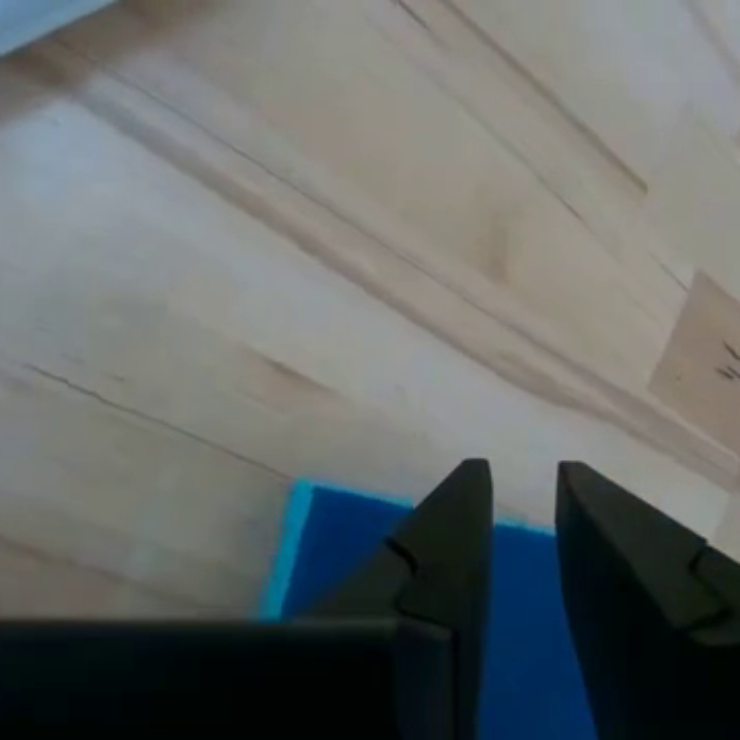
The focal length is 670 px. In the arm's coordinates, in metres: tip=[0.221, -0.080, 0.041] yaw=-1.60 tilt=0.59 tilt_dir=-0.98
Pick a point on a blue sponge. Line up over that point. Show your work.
Blue sponge: at (342, 521)
Spot straight below the gripper: (390, 444)
Gap right in the picture ≈ -0.013 m
Gap up in the picture ≈ -0.016 m
Picture right, in the arm's axes = (cos(yaw), sin(yaw)) = (cos(-1.60), sin(-1.60)) = (-0.029, -1.000)
Picture up, in the arm's axes = (-sin(yaw), cos(yaw)) = (1.000, -0.029)
Move = gap right * picture right + gap up * picture up = -0.013 * (-0.029, -1.000) + (-0.016) * (1.000, -0.029) = (-0.016, 0.013) m
Target = tip + move = (0.221, -0.080) + (-0.016, 0.013) = (0.205, -0.067) m
Distance to move = sqrt((-0.016)^2 + 0.013^2) = 0.021 m
Lined up to begin with (within 0.02 m)? 0.021 >= 0.02, so no
